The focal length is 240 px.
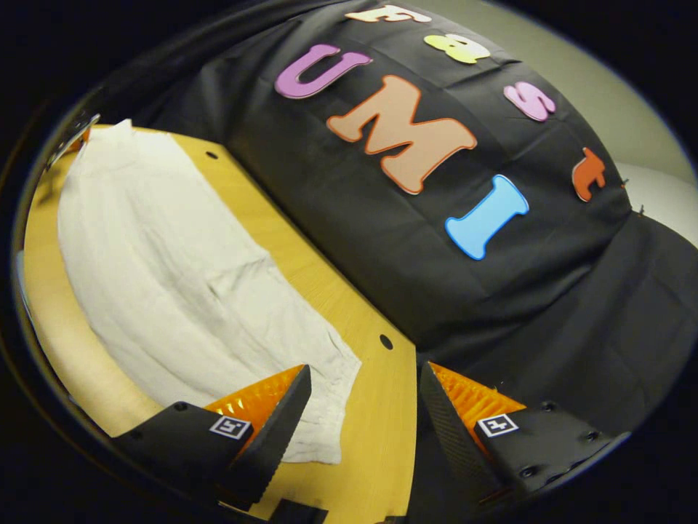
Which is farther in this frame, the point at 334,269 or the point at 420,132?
the point at 334,269

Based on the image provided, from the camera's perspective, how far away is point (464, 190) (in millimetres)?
530

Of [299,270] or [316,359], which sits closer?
[316,359]

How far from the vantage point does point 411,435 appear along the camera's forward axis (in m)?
0.33

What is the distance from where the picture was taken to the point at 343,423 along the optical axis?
27.1cm

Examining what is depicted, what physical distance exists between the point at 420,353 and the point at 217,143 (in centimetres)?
116.3

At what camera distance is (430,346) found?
72.7 cm

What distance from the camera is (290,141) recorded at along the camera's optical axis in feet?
1.87

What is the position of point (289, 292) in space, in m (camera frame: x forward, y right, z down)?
(0.426, -0.114, 0.066)

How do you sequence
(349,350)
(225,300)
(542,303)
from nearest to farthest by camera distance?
(225,300)
(349,350)
(542,303)

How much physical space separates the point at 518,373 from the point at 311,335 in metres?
0.73

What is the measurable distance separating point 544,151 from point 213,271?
0.90 metres

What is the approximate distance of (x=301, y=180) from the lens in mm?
603

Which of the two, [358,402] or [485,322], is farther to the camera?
[485,322]

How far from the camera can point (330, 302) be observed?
1.784 ft

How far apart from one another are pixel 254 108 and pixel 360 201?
0.53 m

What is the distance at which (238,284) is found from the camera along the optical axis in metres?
0.32

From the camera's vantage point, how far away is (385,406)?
369 millimetres

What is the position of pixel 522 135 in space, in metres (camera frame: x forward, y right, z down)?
(0.436, 0.494, -0.429)

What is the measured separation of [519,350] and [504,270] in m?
0.36

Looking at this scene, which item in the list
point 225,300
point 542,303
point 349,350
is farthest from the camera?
point 542,303

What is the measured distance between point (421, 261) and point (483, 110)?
0.54m

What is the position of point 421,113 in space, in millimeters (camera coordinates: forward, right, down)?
(464, 177, -440)
